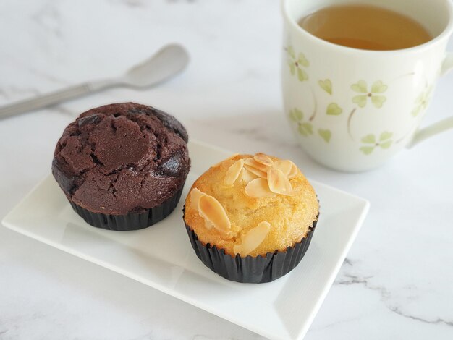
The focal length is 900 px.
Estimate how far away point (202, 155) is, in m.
0.510
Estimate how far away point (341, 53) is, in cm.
45.9
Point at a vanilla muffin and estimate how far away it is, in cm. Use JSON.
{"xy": [252, 217], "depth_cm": 43.7}
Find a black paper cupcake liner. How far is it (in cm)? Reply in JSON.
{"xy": [251, 263], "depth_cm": 43.2}
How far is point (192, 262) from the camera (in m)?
0.456
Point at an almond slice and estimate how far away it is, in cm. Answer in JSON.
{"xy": [213, 213], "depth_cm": 43.7}
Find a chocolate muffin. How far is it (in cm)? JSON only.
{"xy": [123, 165], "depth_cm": 45.1}
